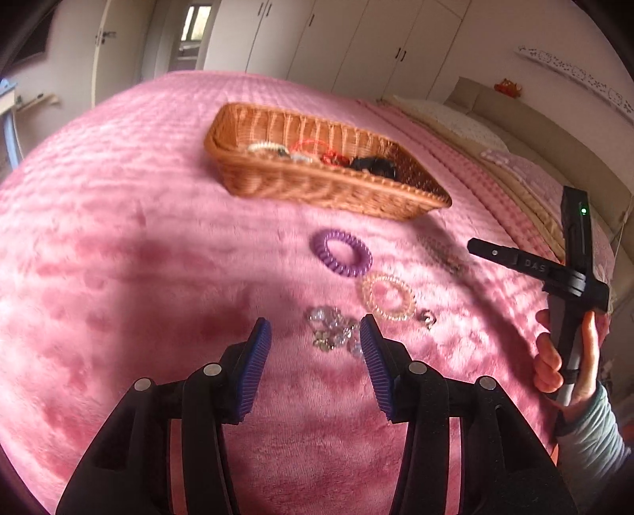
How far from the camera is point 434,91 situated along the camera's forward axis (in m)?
1.802

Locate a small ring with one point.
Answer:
[428,317]

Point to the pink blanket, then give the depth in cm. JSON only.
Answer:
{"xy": [119, 238], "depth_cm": 14.6}

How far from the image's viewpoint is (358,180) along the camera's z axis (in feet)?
0.686

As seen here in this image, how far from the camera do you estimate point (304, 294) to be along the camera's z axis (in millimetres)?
173

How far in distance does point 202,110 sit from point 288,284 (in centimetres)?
43.6

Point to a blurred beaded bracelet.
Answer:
[442,254]

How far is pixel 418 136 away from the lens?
884 mm

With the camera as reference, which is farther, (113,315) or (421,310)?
(421,310)

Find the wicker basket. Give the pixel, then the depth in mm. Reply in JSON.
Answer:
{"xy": [317, 190], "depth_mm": 232}

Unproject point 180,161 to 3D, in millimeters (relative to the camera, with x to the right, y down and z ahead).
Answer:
(-160, -119, 238)

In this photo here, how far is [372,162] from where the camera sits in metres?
0.300

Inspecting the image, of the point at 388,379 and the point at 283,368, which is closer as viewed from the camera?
the point at 388,379

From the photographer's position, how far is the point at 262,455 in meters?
0.092

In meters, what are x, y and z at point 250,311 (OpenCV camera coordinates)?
(-0.042, 0.031, 0.149)

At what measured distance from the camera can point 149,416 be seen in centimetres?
5.0

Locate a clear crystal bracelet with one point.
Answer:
[333, 333]

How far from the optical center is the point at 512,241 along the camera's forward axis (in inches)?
19.03

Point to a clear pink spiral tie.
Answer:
[387,297]

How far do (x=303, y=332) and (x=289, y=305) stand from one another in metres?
0.022

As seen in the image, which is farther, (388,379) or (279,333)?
(279,333)

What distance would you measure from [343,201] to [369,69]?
7.143 ft

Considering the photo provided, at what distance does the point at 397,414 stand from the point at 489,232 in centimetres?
52.2
